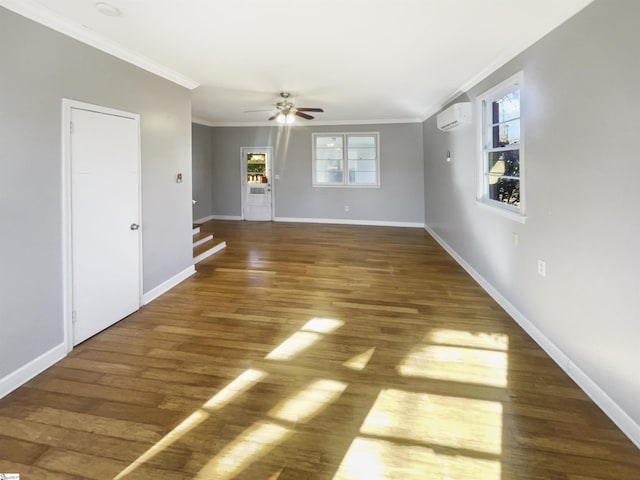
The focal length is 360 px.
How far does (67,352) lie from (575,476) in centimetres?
344

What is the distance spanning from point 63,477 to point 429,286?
12.6 ft

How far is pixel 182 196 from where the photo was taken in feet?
15.3

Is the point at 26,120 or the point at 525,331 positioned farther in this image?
the point at 525,331

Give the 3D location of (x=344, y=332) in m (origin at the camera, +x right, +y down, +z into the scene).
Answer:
(0.22, 0.84, 3.22)

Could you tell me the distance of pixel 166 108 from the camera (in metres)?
4.16

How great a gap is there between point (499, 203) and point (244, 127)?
7.10 metres

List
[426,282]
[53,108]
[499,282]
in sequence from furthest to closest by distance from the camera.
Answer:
1. [426,282]
2. [499,282]
3. [53,108]

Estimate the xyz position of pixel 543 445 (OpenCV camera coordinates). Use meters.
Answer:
(1.17, 1.07, 1.86)

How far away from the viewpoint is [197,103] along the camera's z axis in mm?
6379

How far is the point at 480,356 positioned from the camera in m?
2.76

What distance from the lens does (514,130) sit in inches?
141

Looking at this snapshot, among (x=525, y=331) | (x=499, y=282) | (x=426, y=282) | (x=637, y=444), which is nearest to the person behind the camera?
(x=637, y=444)

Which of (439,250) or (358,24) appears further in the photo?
(439,250)

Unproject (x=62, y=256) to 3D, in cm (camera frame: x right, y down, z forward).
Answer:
(-203, 13, 280)

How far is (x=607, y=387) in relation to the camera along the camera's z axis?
212 centimetres

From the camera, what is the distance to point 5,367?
2.35 m

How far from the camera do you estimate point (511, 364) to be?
2.65 meters

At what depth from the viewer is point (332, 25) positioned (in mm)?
2902

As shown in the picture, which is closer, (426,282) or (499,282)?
(499,282)

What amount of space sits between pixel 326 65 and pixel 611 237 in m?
3.22

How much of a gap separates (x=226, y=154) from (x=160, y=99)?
5.56 meters

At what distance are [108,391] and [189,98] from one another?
12.1 ft
